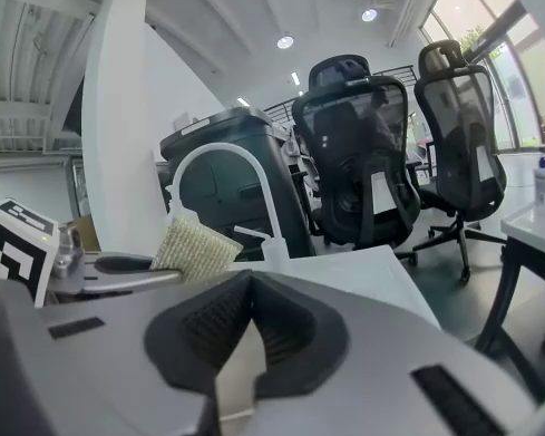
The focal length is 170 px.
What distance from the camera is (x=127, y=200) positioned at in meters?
0.46

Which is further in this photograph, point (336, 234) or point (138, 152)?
point (336, 234)

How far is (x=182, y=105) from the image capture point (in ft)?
5.79

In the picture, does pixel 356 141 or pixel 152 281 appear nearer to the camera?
pixel 152 281

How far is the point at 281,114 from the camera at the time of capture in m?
5.01

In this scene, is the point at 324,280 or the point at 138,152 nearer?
the point at 324,280

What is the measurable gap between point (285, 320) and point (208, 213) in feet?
2.08

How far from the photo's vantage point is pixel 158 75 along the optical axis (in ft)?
4.53

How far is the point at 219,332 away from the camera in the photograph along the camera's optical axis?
81 mm

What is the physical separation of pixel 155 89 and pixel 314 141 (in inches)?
82.07

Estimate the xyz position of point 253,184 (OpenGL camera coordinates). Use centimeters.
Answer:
(-7.0, 12.4, -61.2)

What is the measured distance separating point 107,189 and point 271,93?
5.93m

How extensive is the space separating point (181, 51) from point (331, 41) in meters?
4.50

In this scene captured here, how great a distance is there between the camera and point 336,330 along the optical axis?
2.21 inches

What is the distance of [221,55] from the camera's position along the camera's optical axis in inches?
139.90

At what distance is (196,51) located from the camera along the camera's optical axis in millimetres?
3165

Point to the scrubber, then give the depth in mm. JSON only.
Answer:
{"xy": [195, 249], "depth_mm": 183}

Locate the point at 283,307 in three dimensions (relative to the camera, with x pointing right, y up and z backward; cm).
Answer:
(0.6, -4.6, -8.3)
